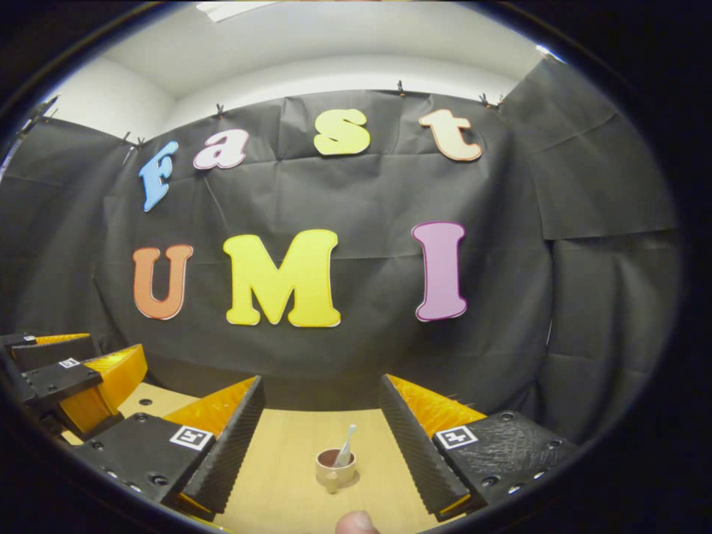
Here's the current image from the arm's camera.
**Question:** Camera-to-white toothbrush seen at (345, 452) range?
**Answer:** 31.4 centimetres.

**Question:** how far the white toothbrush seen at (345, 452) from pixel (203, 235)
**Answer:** 82.3 centimetres.

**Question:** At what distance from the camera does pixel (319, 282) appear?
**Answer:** 67.8 centimetres.

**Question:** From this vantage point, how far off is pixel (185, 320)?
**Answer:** 64.8 centimetres.

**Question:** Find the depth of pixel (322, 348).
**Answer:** 66.2 centimetres.

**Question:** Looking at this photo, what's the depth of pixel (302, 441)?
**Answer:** 49.1 centimetres.

